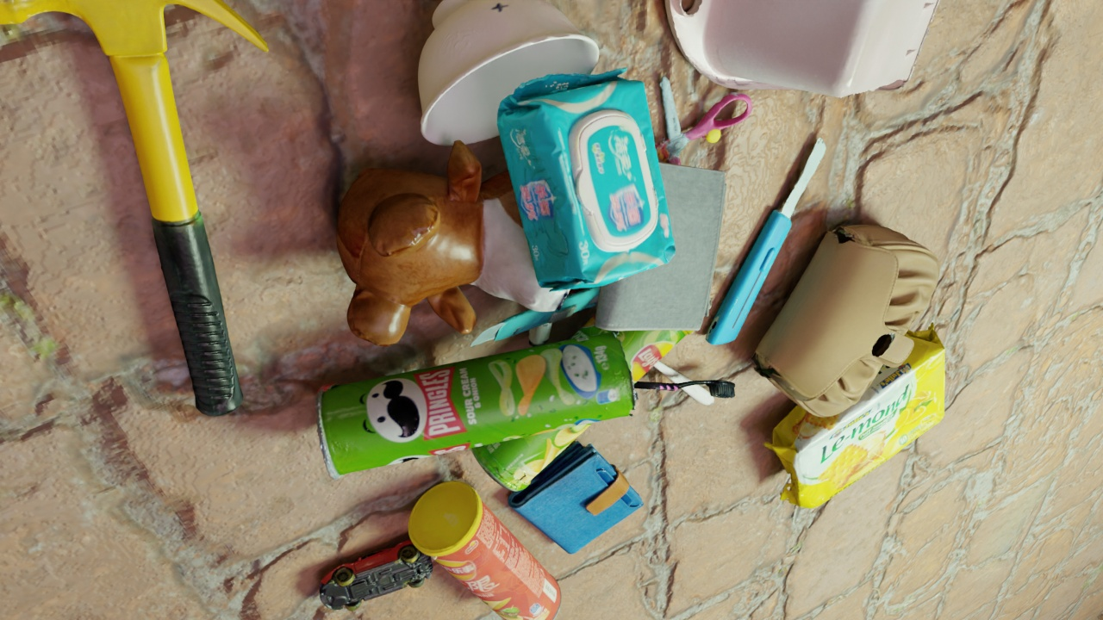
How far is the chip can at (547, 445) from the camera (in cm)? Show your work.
Edge pixels: (506, 489), (670, 330)
True span across the line of sight ≈ 20.1 cm
Apparent span = √((670 - 506)² + (489 - 330)²) = 228 px
Focal length ≈ 790 px
Distance = focal length × true span / apparent span = 790 × 20.1 / 228 = 69.6 cm
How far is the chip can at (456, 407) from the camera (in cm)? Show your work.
Edge pixels: (318, 435), (630, 368)
True span across the line of sight ≈ 24.5 cm
Apparent span = √((630 - 318)² + (435 - 368)²) = 319 px
Distance = focal length × true span / apparent span = 790 × 24.5 / 319 = 60.7 cm
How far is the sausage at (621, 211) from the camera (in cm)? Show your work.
Edge pixels: (608, 117), (624, 277)
True span across the line of sight ≈ 13.0 cm
Apparent span = √((624 - 608)² + (277 - 117)²) = 161 px
Distance = focal length × true span / apparent span = 790 × 13.0 / 161 = 63.8 cm
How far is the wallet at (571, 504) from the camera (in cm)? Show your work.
Edge pixels: (539, 529), (615, 467)
True span across the line of sight ≈ 10.3 cm
Apparent span = √((615 - 539)² + (529 - 467)²) = 98 px
Distance = focal length × true span / apparent span = 790 × 10.3 / 98 = 83.0 cm
